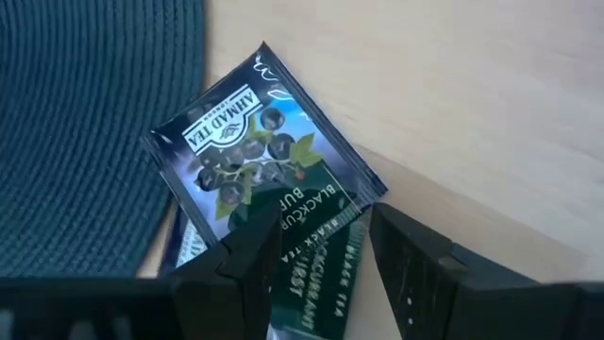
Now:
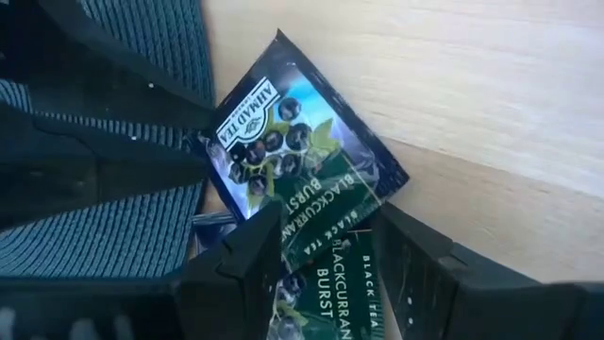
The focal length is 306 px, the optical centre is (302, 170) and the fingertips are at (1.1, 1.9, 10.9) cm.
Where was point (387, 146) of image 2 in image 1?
[366, 161]
